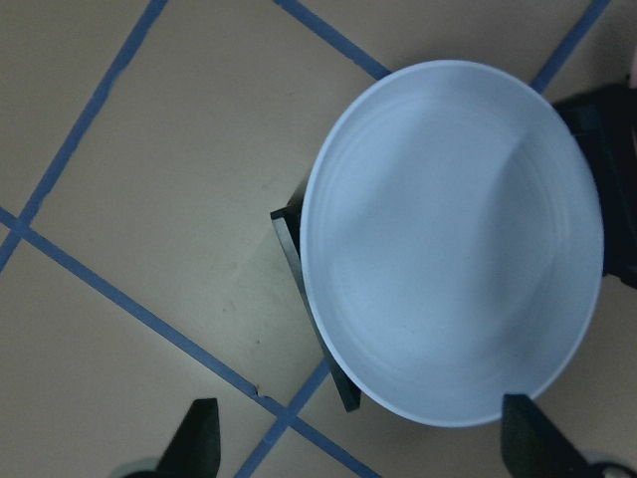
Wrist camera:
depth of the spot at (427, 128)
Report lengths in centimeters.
Roughly 29 centimeters from the viewpoint.
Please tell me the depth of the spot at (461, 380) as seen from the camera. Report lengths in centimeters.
Depth: 30 centimeters.
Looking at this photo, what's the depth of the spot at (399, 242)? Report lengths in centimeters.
I'd estimate 30 centimeters.
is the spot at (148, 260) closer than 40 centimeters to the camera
Yes.
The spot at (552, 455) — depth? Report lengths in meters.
Roughly 0.11 meters from the viewpoint.
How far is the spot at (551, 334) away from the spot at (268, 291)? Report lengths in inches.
Roughly 7 inches in a straight line.
